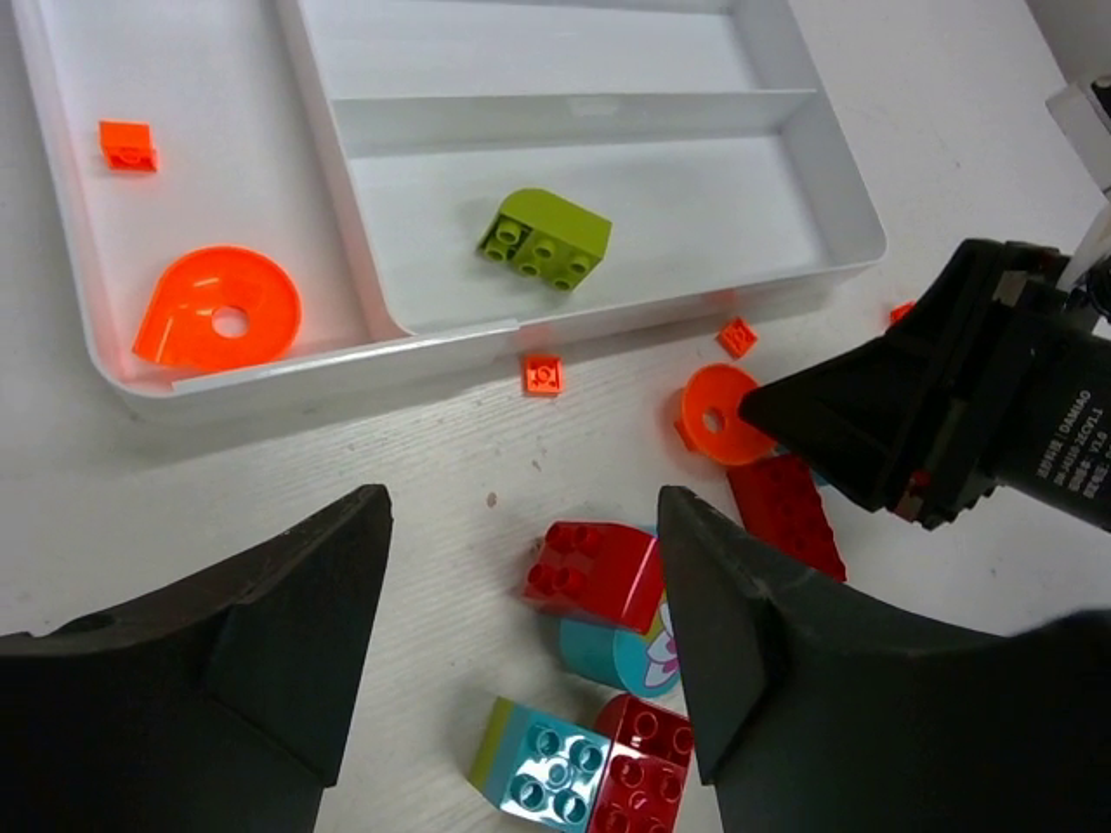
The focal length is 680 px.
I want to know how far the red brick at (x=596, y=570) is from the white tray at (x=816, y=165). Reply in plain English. I'd say 273 mm.
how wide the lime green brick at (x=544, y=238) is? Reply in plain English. Roughly 46 mm.
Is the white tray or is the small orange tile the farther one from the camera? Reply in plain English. The white tray, by depth.
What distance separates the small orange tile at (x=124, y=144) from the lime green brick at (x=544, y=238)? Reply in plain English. Just about 154 mm.
